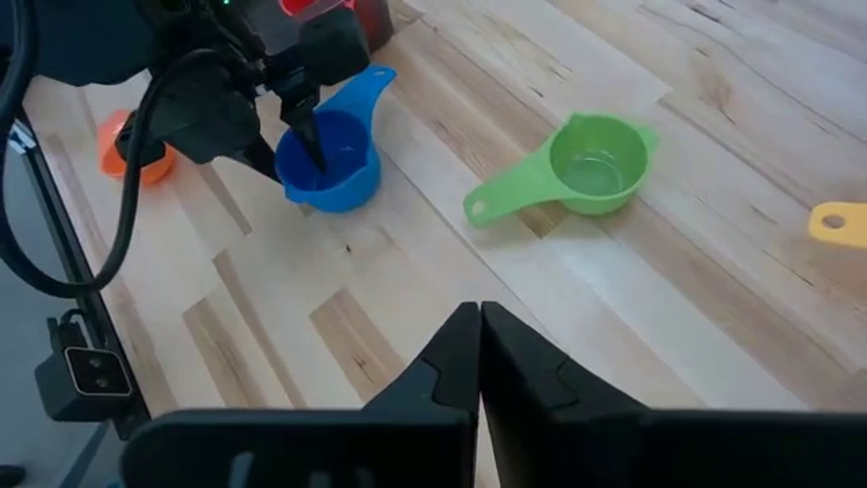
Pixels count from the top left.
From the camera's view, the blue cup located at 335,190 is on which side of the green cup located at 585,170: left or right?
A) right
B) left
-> B)
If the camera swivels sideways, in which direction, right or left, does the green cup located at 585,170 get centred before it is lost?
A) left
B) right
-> B)
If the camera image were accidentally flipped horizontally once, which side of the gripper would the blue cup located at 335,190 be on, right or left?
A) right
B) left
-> A)
